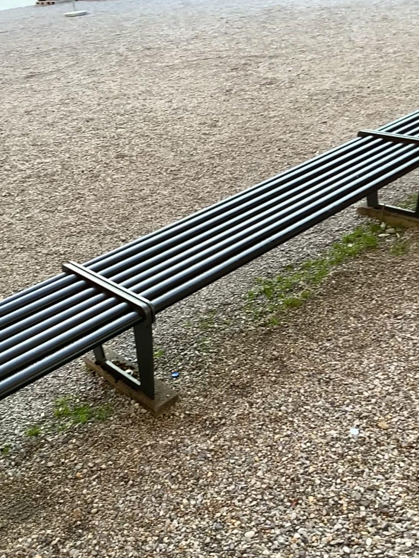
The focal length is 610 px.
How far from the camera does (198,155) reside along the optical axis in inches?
193

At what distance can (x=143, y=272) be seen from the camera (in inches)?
90.6

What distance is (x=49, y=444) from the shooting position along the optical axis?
87.9 inches

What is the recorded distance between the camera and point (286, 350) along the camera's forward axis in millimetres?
2582

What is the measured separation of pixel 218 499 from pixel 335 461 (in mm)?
411

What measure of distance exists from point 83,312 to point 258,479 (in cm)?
82

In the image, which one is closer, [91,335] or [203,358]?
[91,335]

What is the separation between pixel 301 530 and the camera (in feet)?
5.80

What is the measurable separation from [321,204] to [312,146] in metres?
2.30

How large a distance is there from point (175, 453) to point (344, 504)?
0.61 m

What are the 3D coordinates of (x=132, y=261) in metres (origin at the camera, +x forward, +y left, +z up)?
(2.40, 0.31, 0.07)

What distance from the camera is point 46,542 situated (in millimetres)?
1839

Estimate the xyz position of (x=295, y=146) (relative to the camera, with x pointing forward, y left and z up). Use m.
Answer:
(4.92, -0.70, 1.07)

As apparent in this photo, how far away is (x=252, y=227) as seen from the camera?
2.56 meters

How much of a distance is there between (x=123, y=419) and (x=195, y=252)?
2.31 ft

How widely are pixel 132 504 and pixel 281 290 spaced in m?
1.39

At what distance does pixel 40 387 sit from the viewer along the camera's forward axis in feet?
8.28

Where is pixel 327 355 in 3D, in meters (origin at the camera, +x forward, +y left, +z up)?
(2.52, -0.49, -0.32)

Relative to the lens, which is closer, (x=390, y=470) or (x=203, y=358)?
(x=390, y=470)

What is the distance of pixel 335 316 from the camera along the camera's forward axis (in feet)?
9.09
